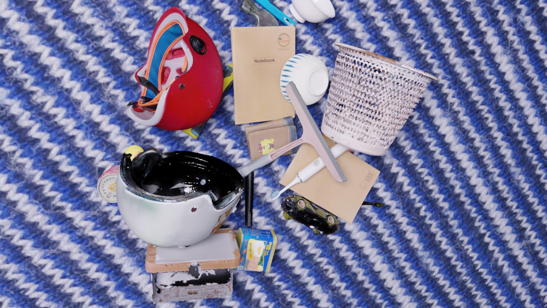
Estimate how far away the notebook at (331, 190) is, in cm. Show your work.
Edge pixels: (294, 156), (366, 197)
Real size parallel to the image plane ≈ 19.6 cm
Apparent size = √((366 − 294)² + (197 − 156)²) = 83 px
Focal length ≈ 390 px
Distance = focal length × real size ÷ apparent size = 390 × 19.6 ÷ 83 = 92.1 cm
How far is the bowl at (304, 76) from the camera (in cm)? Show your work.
Edge pixels: (306, 53), (306, 105)
Real size parallel to the image plane ≈ 11.5 cm
Apparent size = 105 − 53 = 52 px
Distance = focal length × real size ÷ apparent size = 390 × 11.5 ÷ 52 = 86.2 cm
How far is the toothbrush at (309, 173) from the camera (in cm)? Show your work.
Edge pixels: (271, 198), (344, 145)
Real size parallel to the image plane ≈ 20.7 cm
Apparent size = √((344 − 271)² + (198 − 145)²) = 90 px
Distance = focal length × real size ÷ apparent size = 390 × 20.7 ÷ 90 = 89.7 cm
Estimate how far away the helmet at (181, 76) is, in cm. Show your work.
Edge pixels: (174, 6), (174, 130)
Real size parallel to the image plane ≈ 24.6 cm
Apparent size = 130 − 6 = 124 px
Distance = focal length × real size ÷ apparent size = 390 × 24.6 ÷ 124 = 77.4 cm
